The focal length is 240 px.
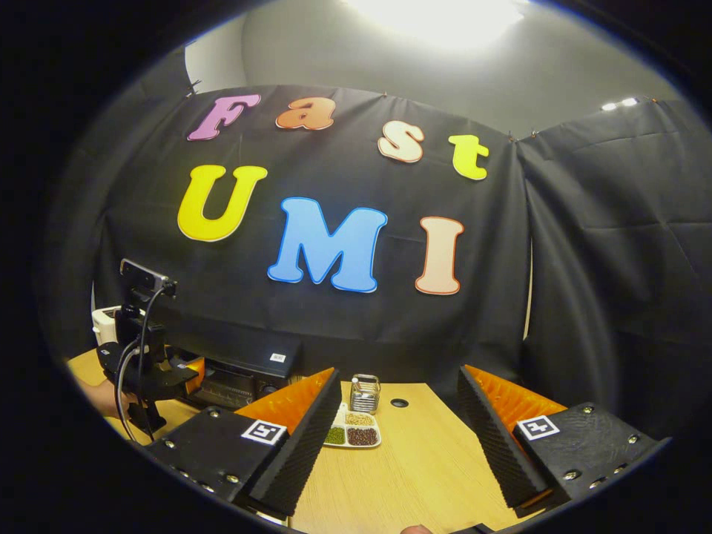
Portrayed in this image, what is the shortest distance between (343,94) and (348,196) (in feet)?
2.126

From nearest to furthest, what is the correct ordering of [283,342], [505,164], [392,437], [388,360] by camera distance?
1. [392,437]
2. [283,342]
3. [388,360]
4. [505,164]

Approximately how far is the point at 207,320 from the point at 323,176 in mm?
657

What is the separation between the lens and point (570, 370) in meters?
0.520

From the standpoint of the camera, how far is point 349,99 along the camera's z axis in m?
0.819

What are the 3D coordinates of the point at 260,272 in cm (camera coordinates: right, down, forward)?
(-29.3, 1.8, 68.7)

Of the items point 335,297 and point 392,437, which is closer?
point 392,437

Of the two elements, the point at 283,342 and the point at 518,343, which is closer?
the point at 283,342

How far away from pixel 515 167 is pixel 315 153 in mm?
928

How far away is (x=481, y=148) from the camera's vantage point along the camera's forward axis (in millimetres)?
881

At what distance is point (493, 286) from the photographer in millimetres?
766

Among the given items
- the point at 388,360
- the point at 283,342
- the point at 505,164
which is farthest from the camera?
the point at 505,164

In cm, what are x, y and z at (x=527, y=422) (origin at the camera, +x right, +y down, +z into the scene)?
(6.1, 6.8, 5.3)

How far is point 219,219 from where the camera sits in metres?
0.684

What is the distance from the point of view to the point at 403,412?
496 millimetres

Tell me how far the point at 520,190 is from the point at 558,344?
0.784 metres

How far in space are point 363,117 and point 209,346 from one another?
1.019 metres

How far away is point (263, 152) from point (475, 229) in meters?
0.853

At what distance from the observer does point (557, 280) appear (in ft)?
2.185

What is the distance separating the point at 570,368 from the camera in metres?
0.523

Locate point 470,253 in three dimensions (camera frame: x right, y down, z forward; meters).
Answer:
(0.406, -0.058, 0.777)

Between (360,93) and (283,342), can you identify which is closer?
(283,342)

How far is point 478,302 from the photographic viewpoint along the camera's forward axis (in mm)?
766
